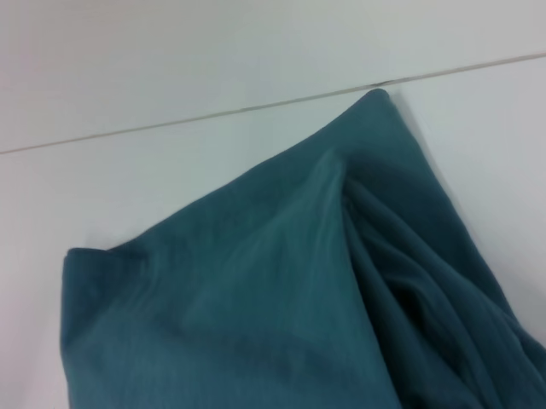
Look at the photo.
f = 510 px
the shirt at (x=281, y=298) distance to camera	32.1 centimeters
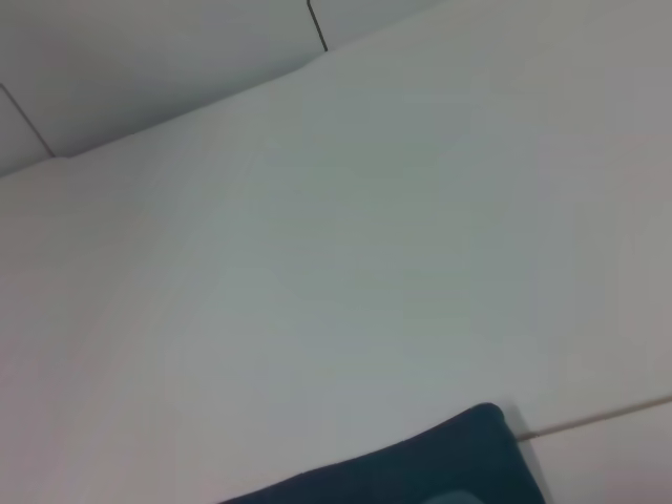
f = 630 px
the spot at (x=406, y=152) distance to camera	55.0 centimeters
